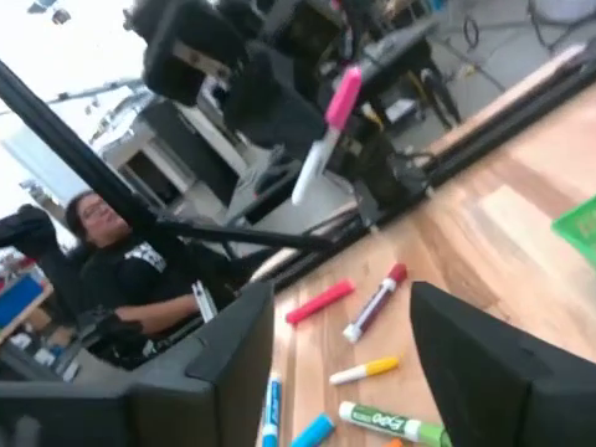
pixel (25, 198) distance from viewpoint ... 173.2 inches
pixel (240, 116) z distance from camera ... 10.8 inches
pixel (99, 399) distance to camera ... 1.4 inches
